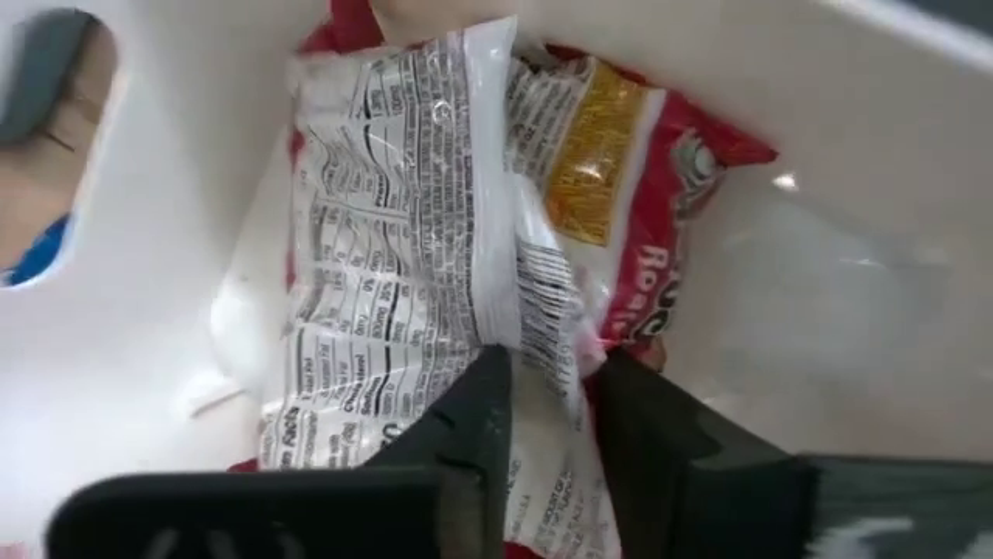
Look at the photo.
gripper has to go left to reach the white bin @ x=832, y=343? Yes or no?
no
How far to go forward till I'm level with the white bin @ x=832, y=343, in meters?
about 0.024m
